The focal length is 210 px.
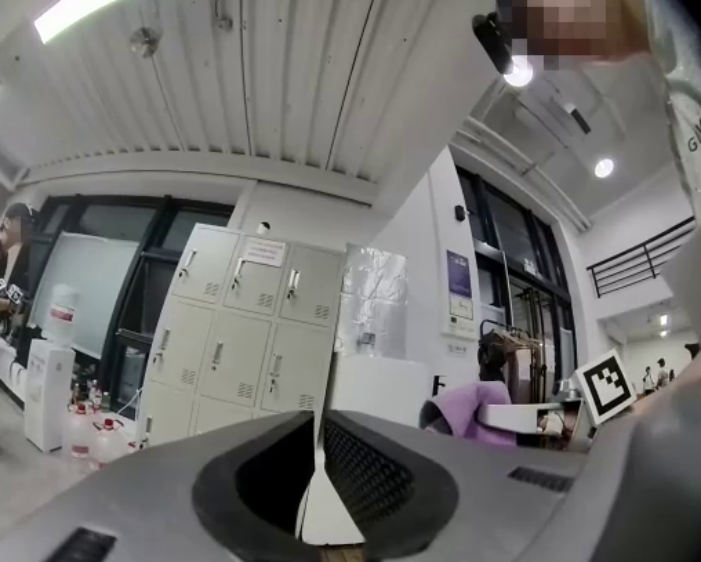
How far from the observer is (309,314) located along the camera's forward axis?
1.035m

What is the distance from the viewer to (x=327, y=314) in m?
1.063

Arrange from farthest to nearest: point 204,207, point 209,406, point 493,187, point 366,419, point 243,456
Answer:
point 493,187 → point 204,207 → point 209,406 → point 366,419 → point 243,456

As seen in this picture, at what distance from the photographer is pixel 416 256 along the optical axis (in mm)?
1974

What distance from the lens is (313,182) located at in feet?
6.065

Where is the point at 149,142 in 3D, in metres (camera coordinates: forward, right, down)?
(1.408, -2.024, -1.561)

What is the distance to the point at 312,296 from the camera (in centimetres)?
107.4

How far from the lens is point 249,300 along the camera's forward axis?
38.16 inches

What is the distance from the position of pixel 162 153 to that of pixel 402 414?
10.198ft

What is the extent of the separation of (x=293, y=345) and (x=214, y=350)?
1.281 feet

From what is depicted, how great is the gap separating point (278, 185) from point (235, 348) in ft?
5.274

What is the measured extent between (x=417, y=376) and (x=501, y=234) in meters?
3.326

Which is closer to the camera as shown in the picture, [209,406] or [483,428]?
[483,428]

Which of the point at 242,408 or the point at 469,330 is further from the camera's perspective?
the point at 469,330

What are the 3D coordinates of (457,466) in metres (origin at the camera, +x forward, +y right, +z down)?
(0.049, 0.036, 0.056)

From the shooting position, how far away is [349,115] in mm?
1427

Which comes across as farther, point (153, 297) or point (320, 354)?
point (153, 297)

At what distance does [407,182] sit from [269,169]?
1247 millimetres

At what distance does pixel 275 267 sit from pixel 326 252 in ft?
0.998

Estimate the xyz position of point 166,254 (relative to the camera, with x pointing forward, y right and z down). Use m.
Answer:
(1.557, -1.753, -0.303)

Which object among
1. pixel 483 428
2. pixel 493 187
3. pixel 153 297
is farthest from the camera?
pixel 493 187

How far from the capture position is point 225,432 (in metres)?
0.064

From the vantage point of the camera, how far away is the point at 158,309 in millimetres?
1430
